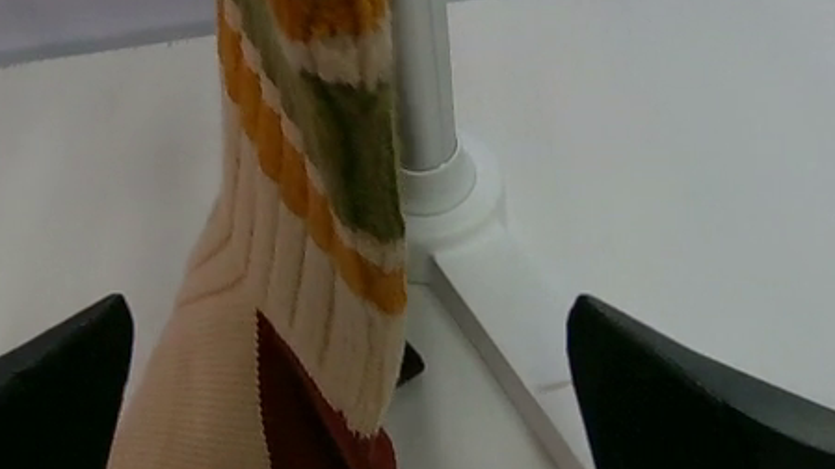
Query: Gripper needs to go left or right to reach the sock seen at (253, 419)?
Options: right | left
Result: left
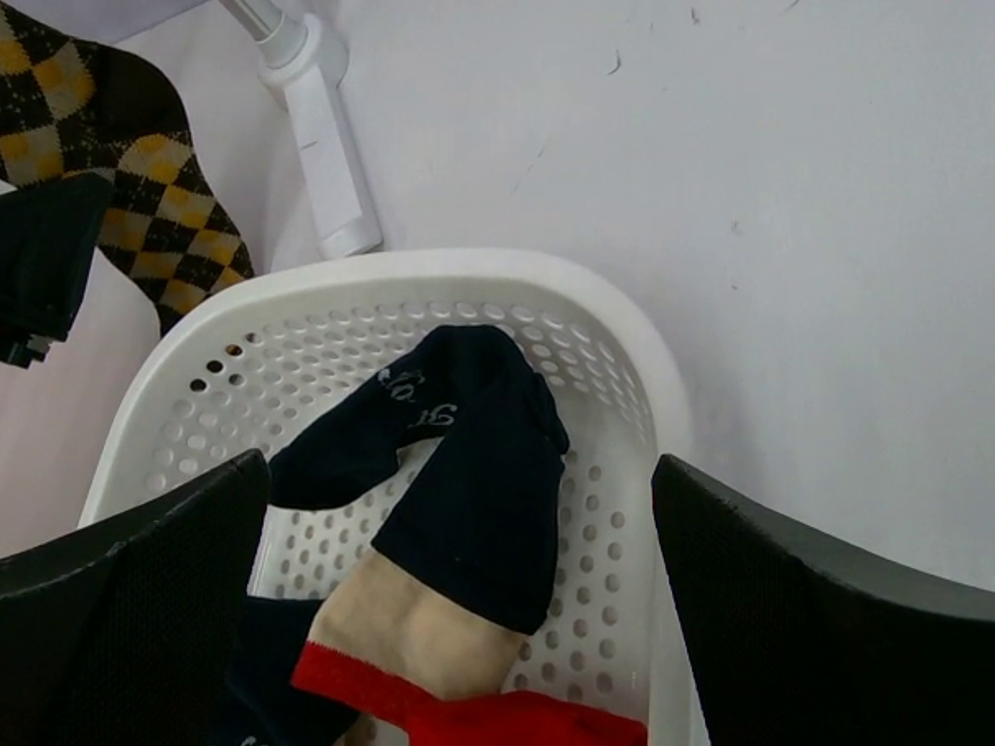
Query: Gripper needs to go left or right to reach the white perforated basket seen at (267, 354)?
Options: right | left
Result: left
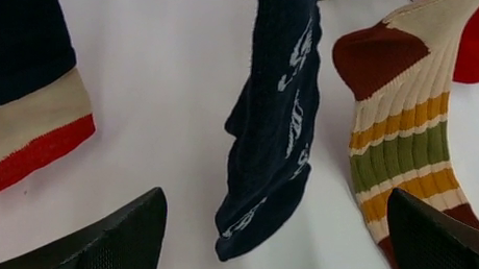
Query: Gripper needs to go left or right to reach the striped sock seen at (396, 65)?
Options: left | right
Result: right
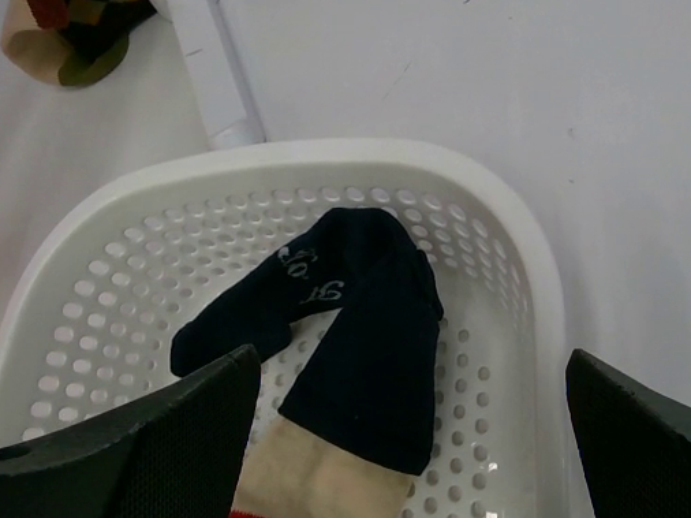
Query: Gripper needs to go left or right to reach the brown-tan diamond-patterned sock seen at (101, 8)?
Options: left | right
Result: left
